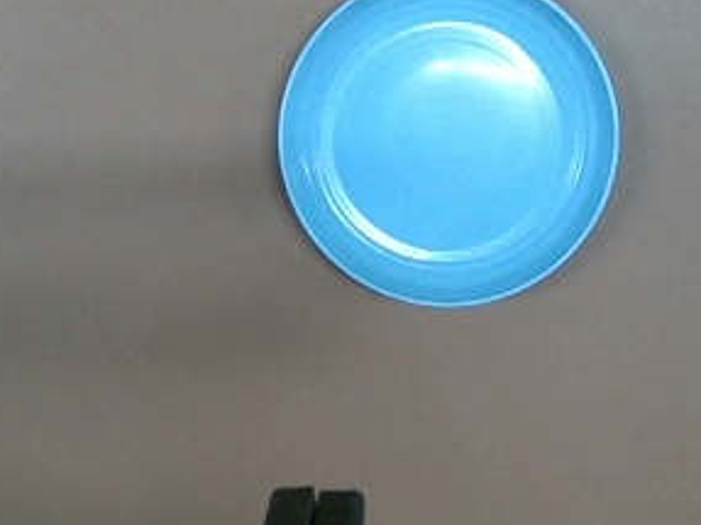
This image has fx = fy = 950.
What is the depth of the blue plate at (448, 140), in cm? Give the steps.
True size ≈ 19.7 cm
Opposite edges: (279, 137), (619, 137)
Apparent size = 619 - 279 = 340 px
Depth = focal length · true size / apparent size = 950 · 19.7 / 340 = 55.0 cm
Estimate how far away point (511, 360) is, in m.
0.590
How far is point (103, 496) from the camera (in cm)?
61.9
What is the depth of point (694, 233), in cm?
57.3
